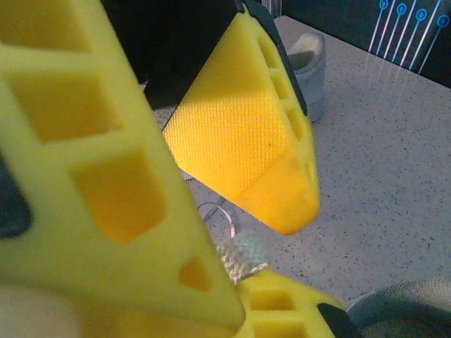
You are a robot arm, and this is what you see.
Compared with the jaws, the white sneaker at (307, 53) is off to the right.
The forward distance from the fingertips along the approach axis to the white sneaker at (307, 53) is 33.8 cm.
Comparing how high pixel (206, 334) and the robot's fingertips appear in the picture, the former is lower.
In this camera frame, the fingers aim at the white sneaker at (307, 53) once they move up.
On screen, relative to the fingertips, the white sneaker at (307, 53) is higher.
